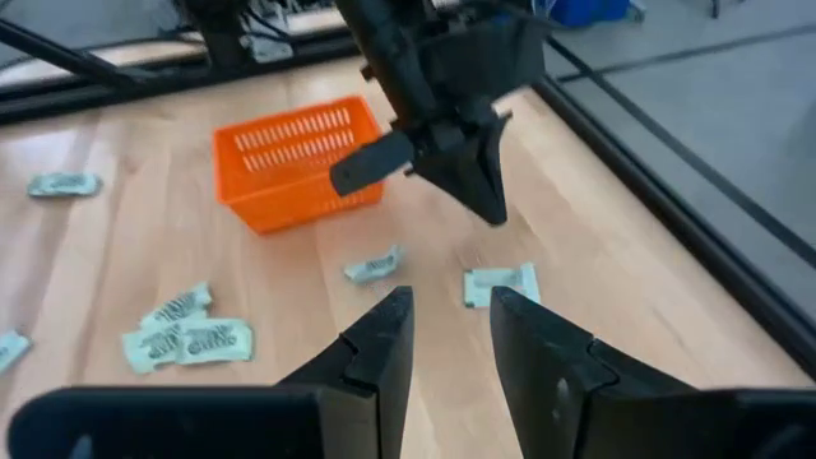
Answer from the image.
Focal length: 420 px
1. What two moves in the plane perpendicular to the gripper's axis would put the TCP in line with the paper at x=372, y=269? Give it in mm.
Left by 43 mm, then down by 95 mm
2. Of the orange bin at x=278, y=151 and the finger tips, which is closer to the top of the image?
The orange bin at x=278, y=151
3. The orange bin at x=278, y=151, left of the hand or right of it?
Left
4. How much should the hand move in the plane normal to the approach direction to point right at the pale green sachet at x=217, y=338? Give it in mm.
Left by 156 mm, then down by 127 mm
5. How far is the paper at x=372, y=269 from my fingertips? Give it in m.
About 0.24 m
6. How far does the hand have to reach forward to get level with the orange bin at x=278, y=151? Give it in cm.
About 34 cm
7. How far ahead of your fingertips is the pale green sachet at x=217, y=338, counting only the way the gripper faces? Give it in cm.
About 16 cm
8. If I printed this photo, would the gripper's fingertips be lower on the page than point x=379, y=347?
No
